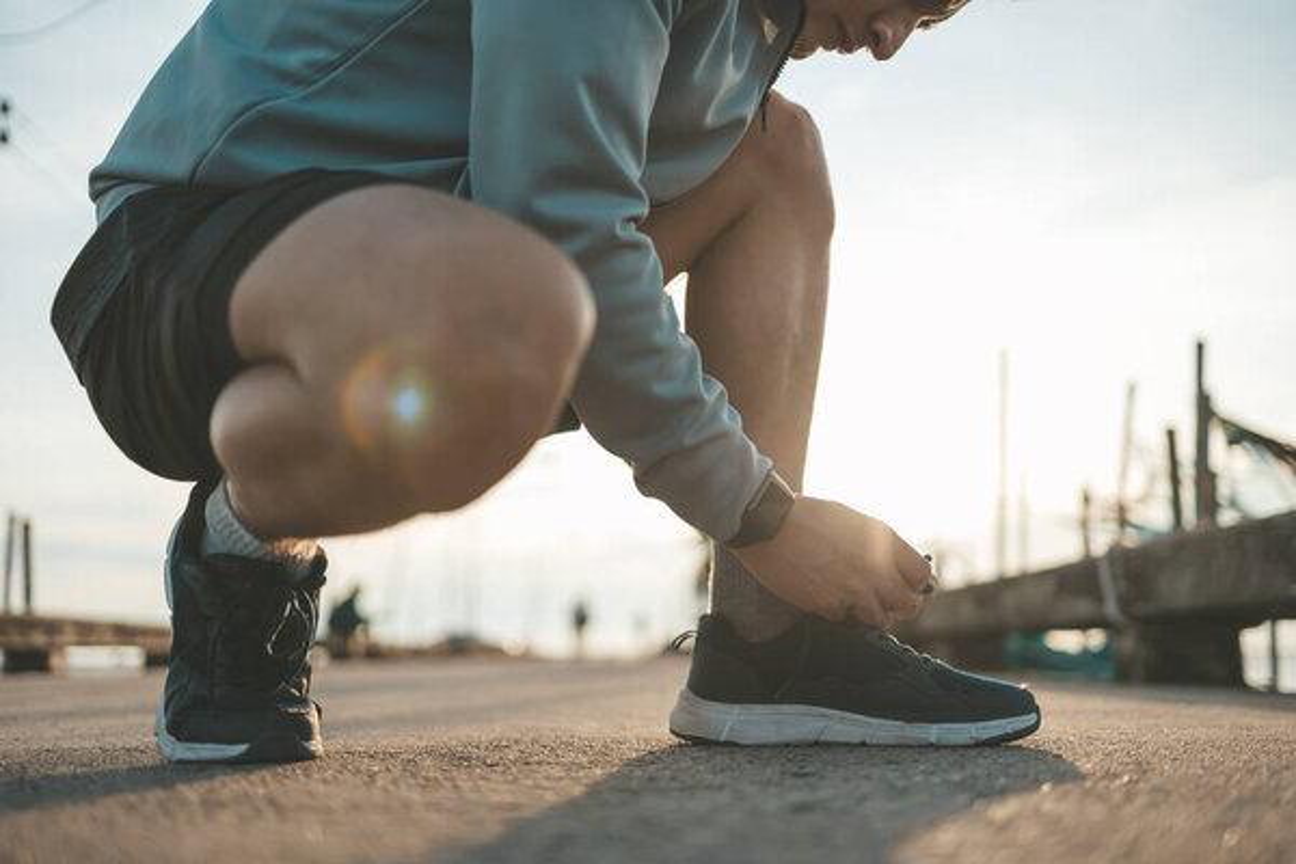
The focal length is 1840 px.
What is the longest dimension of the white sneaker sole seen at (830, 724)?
0.30 m end to end.
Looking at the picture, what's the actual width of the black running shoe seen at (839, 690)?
Roughly 0.10 m.
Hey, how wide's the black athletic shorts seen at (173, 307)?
The black athletic shorts seen at (173, 307): about 0.39 m.
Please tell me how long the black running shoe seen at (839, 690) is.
I'd guess 0.29 m.
